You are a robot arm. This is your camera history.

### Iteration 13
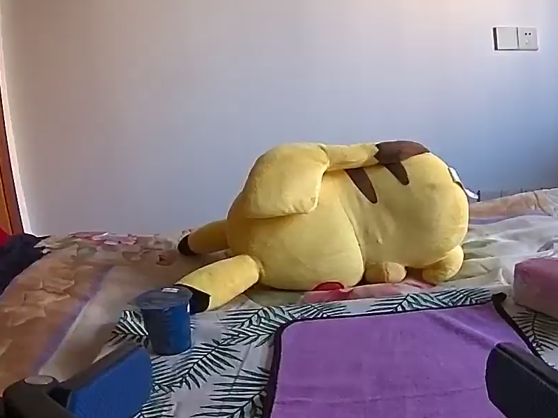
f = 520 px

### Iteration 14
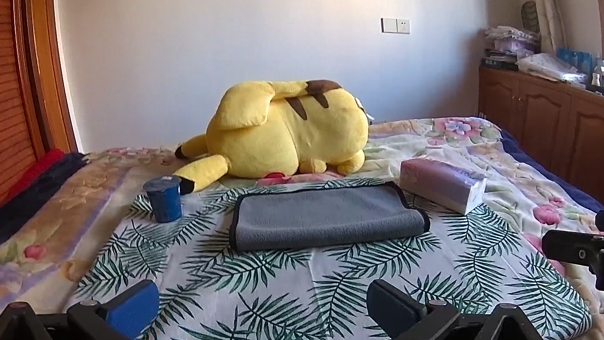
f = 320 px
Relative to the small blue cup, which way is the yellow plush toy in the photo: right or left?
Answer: right
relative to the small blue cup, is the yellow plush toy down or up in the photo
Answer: up
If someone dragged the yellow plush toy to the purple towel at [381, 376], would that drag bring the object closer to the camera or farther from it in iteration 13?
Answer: closer
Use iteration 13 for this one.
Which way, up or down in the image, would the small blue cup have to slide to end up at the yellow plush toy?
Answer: up
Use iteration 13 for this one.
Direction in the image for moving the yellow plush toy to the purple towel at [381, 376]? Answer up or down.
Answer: down
